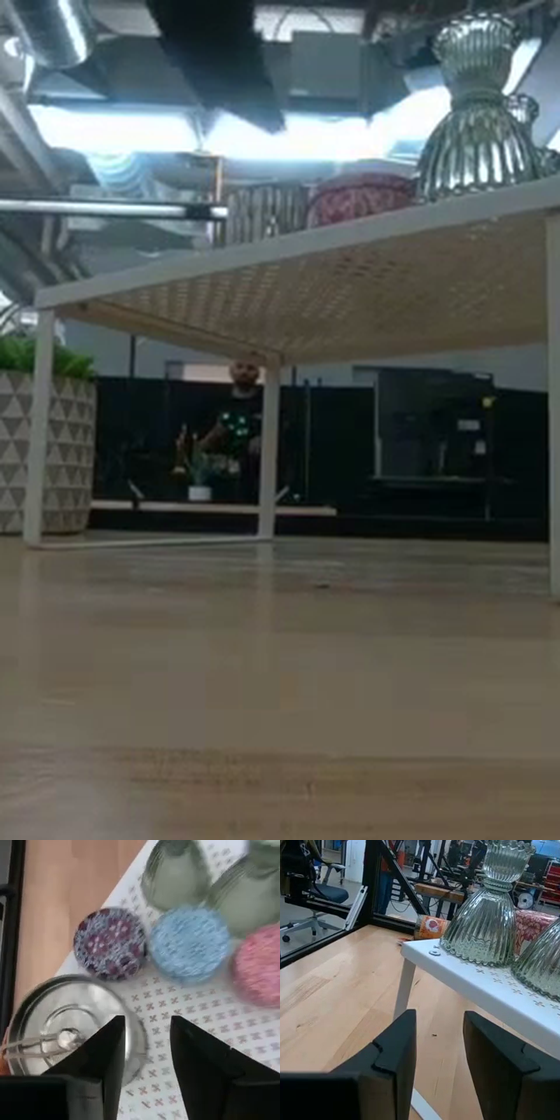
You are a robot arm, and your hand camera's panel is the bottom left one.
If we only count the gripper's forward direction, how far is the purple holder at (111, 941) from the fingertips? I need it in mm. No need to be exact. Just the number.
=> 110
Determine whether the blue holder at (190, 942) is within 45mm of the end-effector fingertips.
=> nope
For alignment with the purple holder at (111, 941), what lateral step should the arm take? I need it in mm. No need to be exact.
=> left: 21
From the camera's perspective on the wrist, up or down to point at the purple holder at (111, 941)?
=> up
